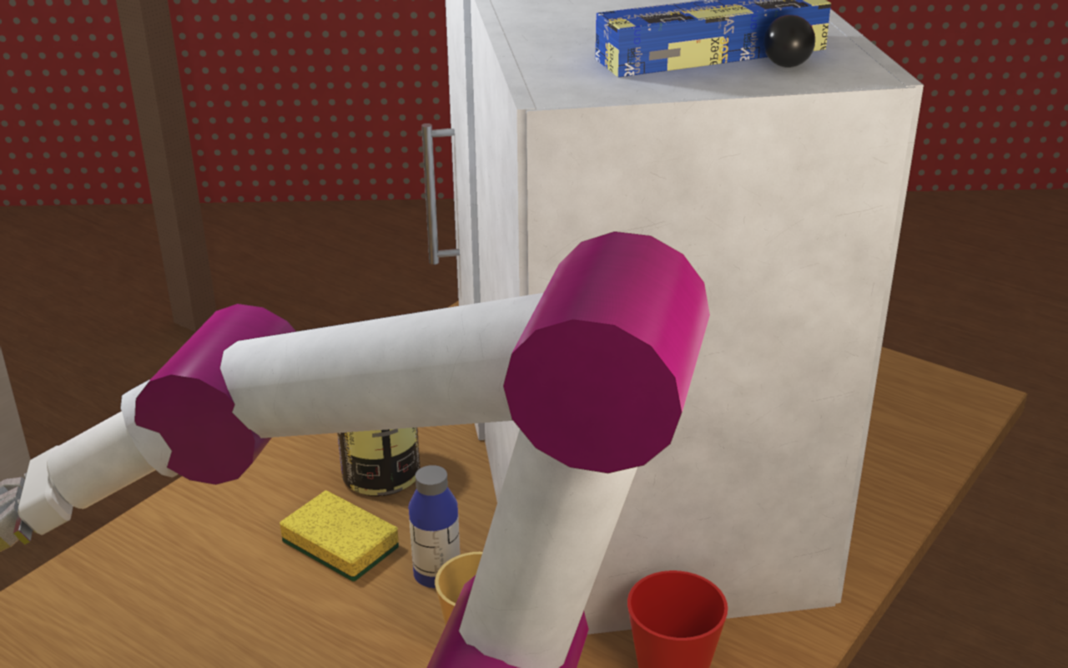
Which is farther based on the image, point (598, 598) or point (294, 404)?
point (598, 598)

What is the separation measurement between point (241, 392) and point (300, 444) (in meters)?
0.539

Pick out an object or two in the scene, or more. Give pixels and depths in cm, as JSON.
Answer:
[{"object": "bottle", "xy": [432, 524], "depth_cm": 118.7}, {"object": "cup", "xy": [676, 616], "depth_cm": 114.3}]

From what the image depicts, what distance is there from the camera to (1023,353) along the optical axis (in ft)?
10.748

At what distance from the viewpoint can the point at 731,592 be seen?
3.847 ft

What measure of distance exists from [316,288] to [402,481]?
2.328 m

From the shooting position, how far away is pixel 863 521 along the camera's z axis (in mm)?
1311

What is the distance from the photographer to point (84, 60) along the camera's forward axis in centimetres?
385.7

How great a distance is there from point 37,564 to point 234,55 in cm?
184.6

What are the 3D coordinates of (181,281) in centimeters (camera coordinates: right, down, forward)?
(-93.9, -13.9, 332.8)

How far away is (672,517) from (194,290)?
247.0cm

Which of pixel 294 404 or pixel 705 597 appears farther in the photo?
pixel 705 597

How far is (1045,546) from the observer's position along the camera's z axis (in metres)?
2.621

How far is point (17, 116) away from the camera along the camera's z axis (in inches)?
155.28

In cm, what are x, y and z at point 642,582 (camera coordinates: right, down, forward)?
(9.7, 22.2, 111.7)

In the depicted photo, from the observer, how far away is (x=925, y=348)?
330.1 cm

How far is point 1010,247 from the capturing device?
3.798 m

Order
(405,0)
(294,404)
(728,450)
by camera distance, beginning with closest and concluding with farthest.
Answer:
(294,404), (728,450), (405,0)
